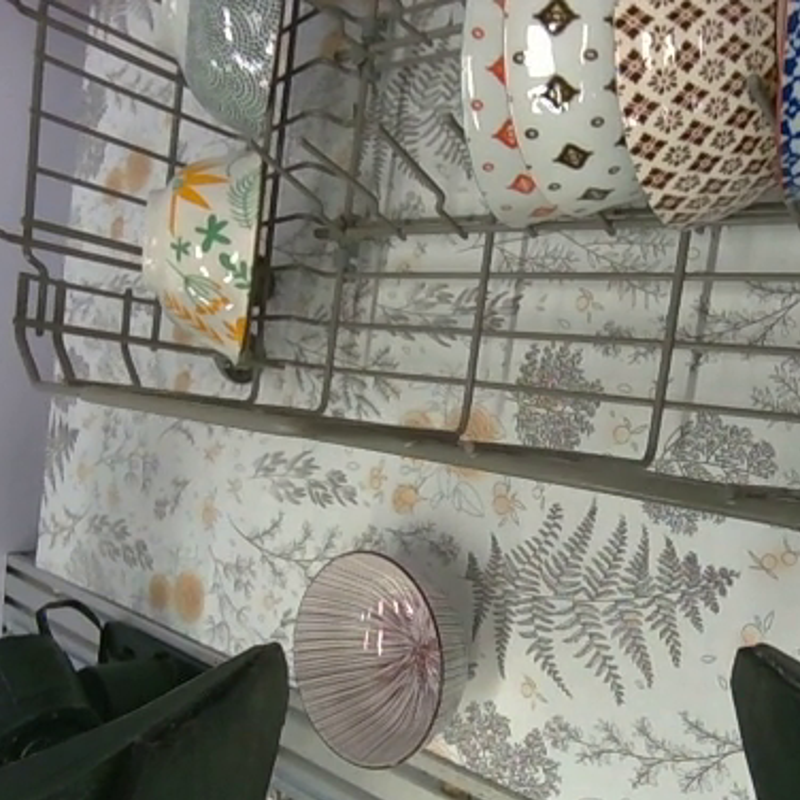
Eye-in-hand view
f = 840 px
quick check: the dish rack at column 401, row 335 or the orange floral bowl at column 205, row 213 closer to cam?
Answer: The orange floral bowl.
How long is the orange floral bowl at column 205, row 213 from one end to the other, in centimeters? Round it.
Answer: 9 cm.
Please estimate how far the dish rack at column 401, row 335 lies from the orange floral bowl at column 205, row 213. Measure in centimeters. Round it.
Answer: 13 cm.
